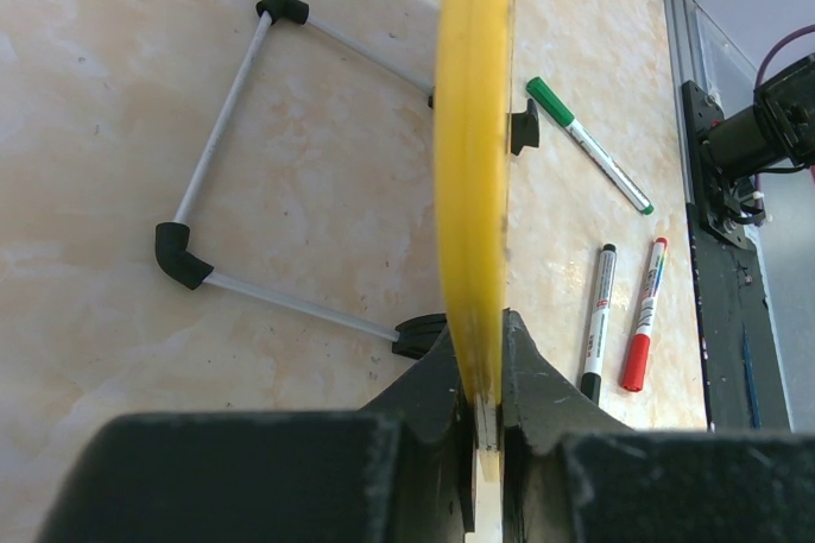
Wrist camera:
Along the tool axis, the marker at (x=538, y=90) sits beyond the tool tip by 247 mm.
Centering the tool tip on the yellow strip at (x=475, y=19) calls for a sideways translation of 1 mm left.
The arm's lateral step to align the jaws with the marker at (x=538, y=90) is 37 mm right.
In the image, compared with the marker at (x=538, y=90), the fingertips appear lower.
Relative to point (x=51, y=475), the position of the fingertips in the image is higher.
